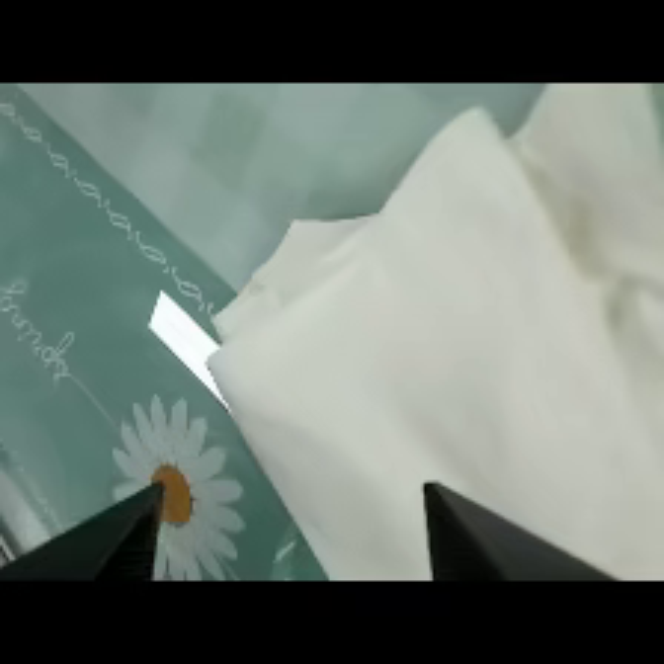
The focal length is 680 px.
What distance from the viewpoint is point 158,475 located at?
0.42 metres

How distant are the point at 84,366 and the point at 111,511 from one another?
299 mm

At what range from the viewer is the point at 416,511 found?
286 millimetres

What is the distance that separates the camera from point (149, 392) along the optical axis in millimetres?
410

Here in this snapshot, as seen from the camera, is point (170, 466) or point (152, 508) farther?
point (170, 466)

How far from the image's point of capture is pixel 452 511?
0.17m

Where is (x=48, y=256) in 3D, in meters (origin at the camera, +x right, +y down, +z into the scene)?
(-0.161, -0.076, 0.458)

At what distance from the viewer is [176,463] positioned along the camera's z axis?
0.41 meters

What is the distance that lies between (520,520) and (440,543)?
94 millimetres

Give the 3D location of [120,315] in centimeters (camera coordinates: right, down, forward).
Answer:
(-10.3, -3.3, 41.7)

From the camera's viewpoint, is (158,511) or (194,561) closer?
(158,511)

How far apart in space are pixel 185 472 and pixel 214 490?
1.01 inches

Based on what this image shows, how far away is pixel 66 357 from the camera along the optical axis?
1.526 feet

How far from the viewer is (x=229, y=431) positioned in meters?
0.37

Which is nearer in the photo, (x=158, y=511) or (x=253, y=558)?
(x=158, y=511)

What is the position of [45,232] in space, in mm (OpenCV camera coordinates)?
(-162, -91, 456)

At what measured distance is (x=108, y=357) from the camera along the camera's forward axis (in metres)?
0.43

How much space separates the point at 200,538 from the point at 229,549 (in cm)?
2.7

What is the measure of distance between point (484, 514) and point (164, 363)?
26.0 centimetres

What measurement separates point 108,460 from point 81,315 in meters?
0.10

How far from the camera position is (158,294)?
388 millimetres
